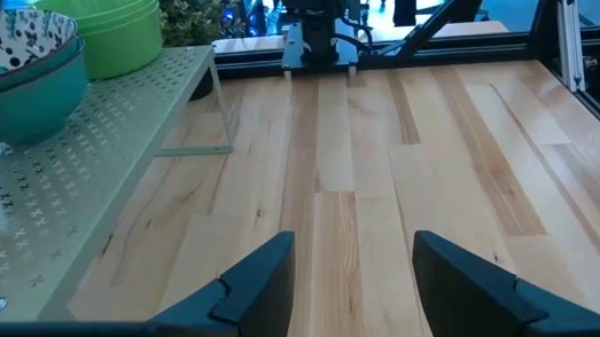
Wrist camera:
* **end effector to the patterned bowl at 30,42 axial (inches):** 8.6
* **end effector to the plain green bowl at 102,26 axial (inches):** 9.6
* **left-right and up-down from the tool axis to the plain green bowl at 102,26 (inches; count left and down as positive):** 7.8, -3.0
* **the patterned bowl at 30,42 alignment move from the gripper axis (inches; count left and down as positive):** 9.6, -2.5
